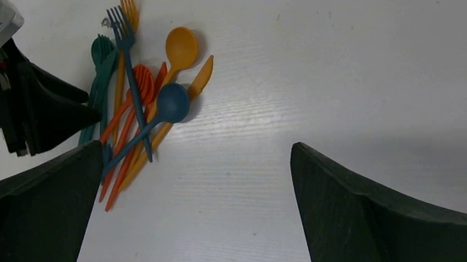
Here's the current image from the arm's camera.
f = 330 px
The lateral offset of the blue utensil at pixel (123,32) from the gripper fingertips is 93 millimeters left.
In the pointing direction, the distance still to close between the jaws and the blue utensil at pixel (123,32) is 227 millimeters.
